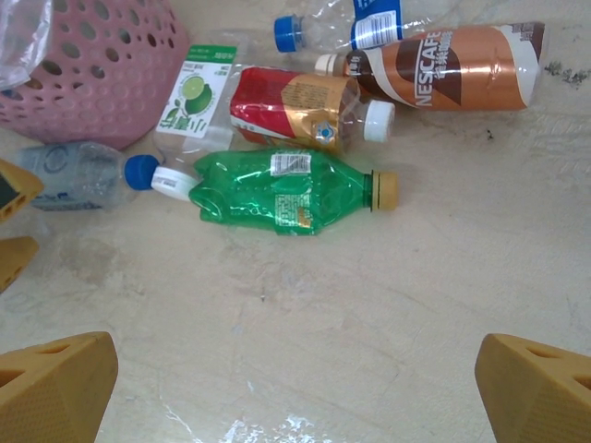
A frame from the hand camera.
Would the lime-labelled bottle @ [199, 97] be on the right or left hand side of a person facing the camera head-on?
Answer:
right
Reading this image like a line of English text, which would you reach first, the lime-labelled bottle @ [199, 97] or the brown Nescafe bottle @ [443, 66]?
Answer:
the lime-labelled bottle
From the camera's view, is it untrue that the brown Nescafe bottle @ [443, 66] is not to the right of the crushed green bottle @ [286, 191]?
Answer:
yes
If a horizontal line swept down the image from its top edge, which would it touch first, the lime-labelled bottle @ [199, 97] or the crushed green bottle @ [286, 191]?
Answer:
the lime-labelled bottle
